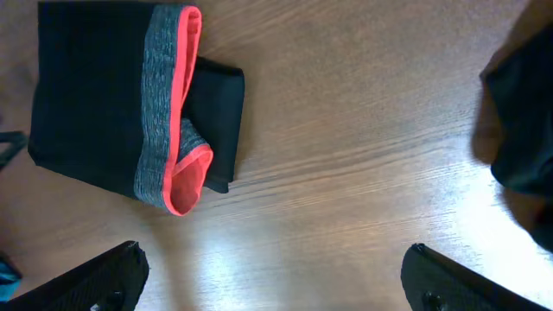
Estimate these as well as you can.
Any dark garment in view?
Yes.
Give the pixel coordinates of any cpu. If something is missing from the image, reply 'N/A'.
N/A
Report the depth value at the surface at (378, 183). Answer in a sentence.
From where the picture was taken, the surface at (378, 183) is about 31.6 cm away.
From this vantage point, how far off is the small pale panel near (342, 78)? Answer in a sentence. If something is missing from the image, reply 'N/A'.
N/A
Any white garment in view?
No.
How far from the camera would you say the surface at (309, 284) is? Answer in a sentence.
The camera's distance to the surface at (309, 284) comes out to 38.5 cm.
